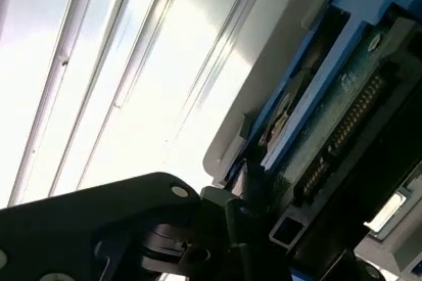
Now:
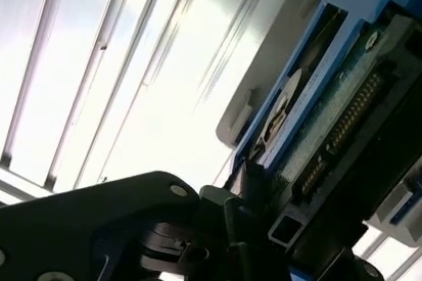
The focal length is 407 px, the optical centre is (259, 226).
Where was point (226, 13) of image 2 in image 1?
[214, 21]
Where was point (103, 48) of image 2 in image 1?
[65, 63]
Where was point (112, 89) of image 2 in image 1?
[78, 111]
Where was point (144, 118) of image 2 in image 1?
[118, 145]
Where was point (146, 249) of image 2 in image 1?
on the gripper
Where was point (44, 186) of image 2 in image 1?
hidden
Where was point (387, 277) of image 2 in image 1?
out of view
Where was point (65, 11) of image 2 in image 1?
[16, 18]
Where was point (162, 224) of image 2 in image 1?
on the gripper
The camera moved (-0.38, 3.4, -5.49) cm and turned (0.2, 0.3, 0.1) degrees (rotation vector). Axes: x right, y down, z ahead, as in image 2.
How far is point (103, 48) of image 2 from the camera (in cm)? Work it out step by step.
Same point in image 1: (65, 63)
Lens distortion: small
With the camera's turn undone = (65, 63) rotated by (-0.2, -0.3, -0.1) degrees = (62, 65)
Parallax in x = 62 - 103 = -41 px
Pixels from centre = 62 - 259 = -197 px
Depth = (focal length * move right - pixels from centre * move ahead) / parallax = (407 * (-0.38) - (-197) * (-5.49)) / (-41) = (-154.66 - 1081.53) / (-41) = -1236.19 / (-41) = 30.2 cm
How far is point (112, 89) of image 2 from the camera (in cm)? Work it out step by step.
Same point in image 1: (78, 111)
Lens distortion: small
With the camera's turn undone = (78, 111) rotated by (-0.2, -0.3, -0.1) degrees = (75, 113)
Parallax in x = 75 - 112 = -37 px
Pixels from centre = 75 - 259 = -184 px
Depth = (focal length * move right - pixels from centre * move ahead) / parallax = (407 * (-0.38) - (-184) * (-5.49)) / (-37) = (-154.66 - 1010.16) / (-37) = -1164.82 / (-37) = 31.5 cm
